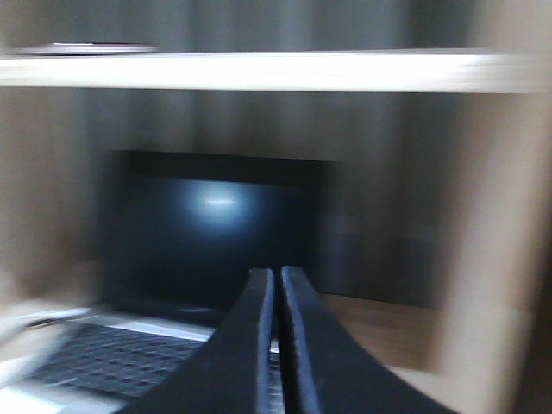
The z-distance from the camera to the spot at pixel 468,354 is 0.277 m.
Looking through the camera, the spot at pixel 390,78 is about 0.270 m away.
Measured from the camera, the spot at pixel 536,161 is 0.266 m away.
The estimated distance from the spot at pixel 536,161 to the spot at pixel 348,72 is 0.132 m.
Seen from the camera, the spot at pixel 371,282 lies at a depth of 0.658 m.
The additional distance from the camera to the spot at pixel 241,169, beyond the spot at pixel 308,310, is 0.459 m.
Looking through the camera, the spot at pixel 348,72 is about 0.247 m away.
